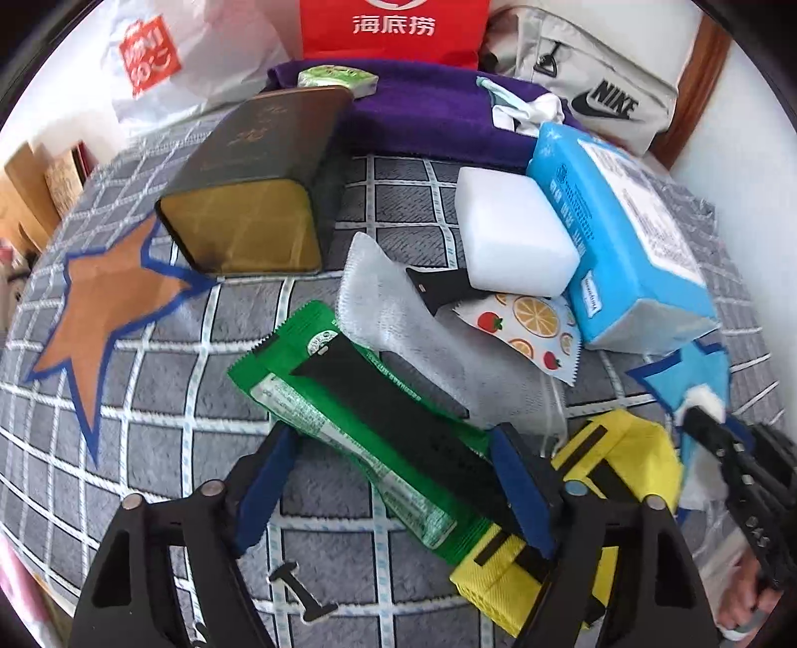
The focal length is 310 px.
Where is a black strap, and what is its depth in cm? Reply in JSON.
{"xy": [422, 435], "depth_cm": 10.4}
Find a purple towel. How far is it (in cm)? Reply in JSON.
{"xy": [424, 108], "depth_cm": 23.9}
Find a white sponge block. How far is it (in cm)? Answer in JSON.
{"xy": [518, 246], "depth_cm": 12.2}
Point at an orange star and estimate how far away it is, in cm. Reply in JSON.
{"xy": [156, 286], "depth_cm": 14.2}
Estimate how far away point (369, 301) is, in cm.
12.4
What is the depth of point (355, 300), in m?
0.122
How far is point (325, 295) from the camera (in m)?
0.145
